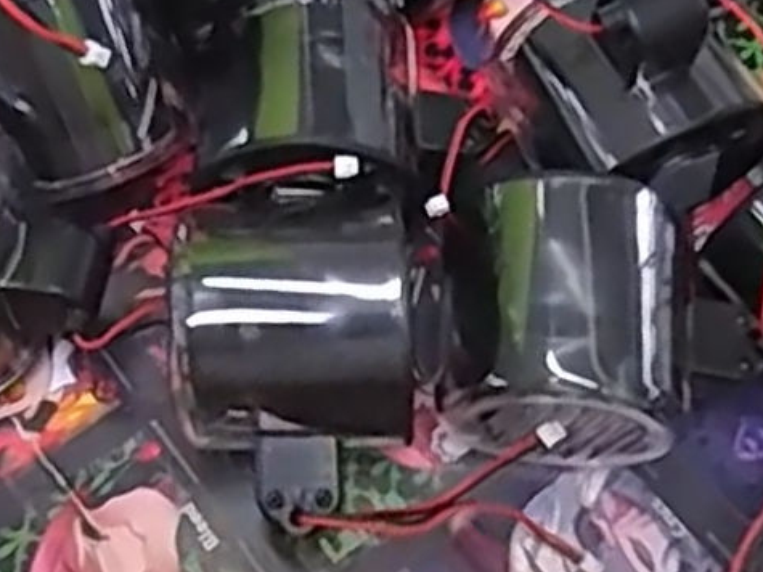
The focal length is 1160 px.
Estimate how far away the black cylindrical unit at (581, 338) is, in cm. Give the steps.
Opposite edges: (566, 173), (566, 467)
Actual span ≈ 7.0 cm
Span in the image = 467 − 173 = 294 px
Distance = focal length × actual span / span in the image = 1160 × 7.0 / 294 = 27.6 cm
